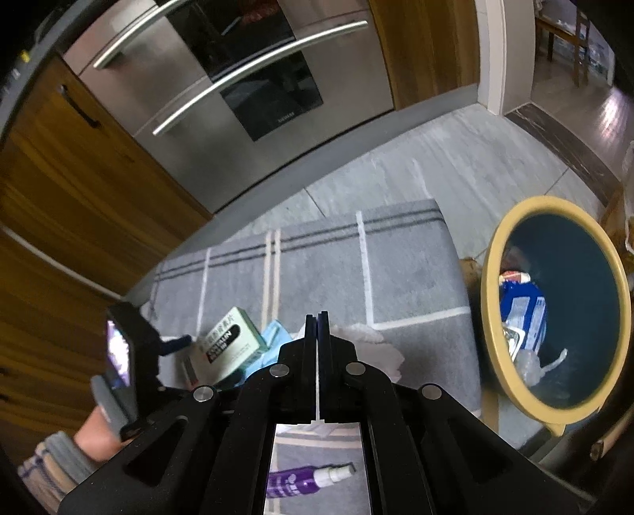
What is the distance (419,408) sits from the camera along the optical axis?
0.061 m

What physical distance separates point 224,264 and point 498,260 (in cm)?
35.4

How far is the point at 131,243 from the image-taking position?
20.77 inches

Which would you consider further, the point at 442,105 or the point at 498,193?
the point at 442,105

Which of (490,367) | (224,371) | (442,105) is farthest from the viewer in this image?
(442,105)

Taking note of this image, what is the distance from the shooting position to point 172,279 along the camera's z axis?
383 millimetres

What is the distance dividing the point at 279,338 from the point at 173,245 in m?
0.520

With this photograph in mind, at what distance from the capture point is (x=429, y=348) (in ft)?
0.705

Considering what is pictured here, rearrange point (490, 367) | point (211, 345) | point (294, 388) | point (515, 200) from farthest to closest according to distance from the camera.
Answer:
point (515, 200), point (211, 345), point (490, 367), point (294, 388)

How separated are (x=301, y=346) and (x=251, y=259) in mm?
261

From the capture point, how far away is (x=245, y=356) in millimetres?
252

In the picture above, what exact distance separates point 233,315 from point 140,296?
2.147 feet

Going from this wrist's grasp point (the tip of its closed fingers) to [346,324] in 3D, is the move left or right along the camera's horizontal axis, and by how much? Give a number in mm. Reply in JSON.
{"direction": "right", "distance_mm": 31}

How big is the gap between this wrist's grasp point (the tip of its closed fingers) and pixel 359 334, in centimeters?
13.2

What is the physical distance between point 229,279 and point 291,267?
9.9cm

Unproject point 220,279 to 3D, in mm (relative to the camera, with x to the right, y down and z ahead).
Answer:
(-145, 26, 344)

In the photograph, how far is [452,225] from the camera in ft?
1.625

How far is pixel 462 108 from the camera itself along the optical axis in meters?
0.642

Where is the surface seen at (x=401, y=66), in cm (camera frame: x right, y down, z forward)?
(22.1, -51.4, 45.9)

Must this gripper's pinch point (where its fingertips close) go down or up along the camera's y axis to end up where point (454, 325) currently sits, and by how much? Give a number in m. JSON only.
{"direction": "down", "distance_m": 0.028}

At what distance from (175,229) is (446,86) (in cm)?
92.9

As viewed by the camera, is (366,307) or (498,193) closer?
(366,307)

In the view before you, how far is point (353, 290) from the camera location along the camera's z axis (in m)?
0.270

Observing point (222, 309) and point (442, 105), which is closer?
point (222, 309)

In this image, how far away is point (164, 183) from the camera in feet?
1.531

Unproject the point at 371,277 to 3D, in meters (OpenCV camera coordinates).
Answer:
(0.061, 0.017, 0.269)

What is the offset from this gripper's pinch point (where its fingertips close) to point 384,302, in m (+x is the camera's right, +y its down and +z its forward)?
(0.071, 0.006, 0.123)
